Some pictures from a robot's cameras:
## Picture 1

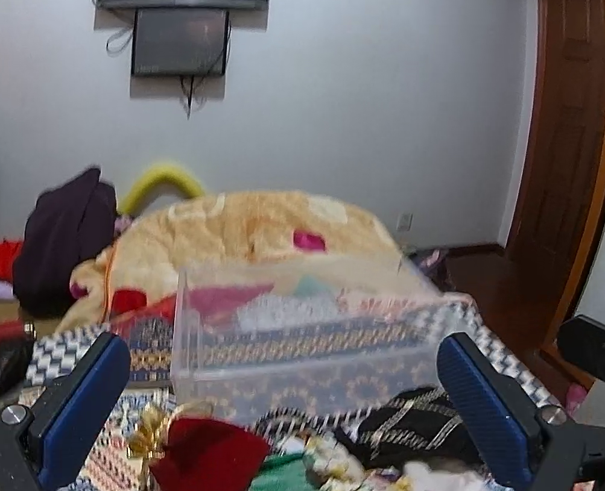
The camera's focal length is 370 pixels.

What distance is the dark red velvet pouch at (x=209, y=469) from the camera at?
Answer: Approx. 20.7 centimetres
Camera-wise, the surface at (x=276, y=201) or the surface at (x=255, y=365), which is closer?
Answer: The surface at (x=255, y=365)
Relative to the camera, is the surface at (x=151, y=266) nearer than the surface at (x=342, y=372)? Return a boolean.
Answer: False
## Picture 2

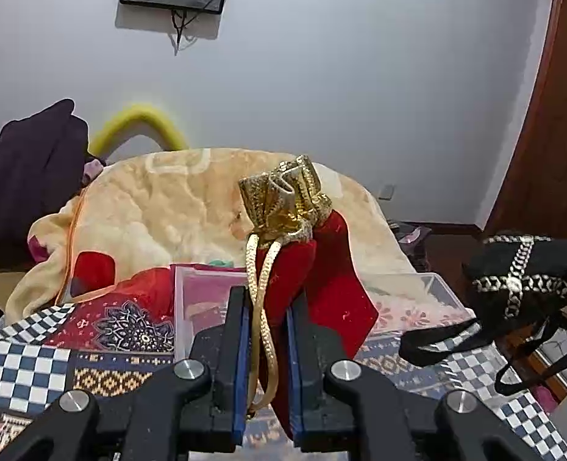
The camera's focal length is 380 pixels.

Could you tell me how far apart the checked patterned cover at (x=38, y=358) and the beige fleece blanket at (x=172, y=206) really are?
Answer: Approx. 51.5 centimetres
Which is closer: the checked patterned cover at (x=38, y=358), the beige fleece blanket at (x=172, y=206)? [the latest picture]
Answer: The checked patterned cover
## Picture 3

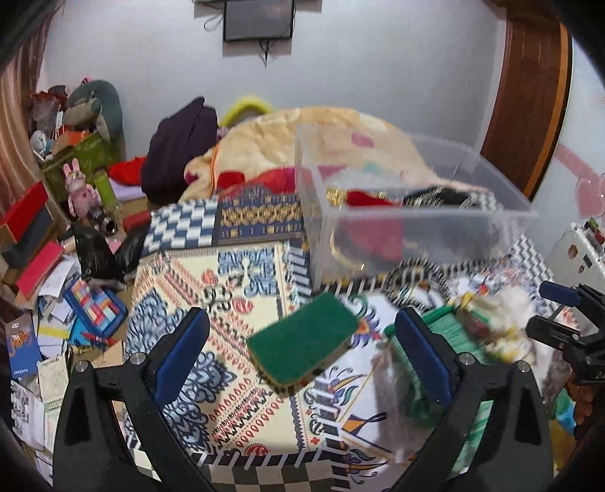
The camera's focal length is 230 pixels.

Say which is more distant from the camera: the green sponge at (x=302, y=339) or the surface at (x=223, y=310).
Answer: The surface at (x=223, y=310)
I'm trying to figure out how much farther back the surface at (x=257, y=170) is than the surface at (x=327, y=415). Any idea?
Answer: Approx. 46.4 centimetres
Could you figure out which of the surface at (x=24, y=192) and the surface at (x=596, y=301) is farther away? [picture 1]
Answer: The surface at (x=24, y=192)
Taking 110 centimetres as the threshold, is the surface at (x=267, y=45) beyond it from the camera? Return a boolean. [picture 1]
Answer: True
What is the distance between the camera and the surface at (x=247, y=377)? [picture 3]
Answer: Approx. 13.1 centimetres
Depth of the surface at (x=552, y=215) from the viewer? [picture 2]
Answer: Approx. 177.5 centimetres
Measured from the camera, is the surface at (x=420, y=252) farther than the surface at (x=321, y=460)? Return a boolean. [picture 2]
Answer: True
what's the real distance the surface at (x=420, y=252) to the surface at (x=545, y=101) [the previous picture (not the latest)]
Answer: Approx. 128.2 centimetres
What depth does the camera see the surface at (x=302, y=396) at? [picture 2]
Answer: Approx. 7.5 centimetres
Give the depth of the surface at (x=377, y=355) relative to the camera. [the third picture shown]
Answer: Approx. 14.4 centimetres
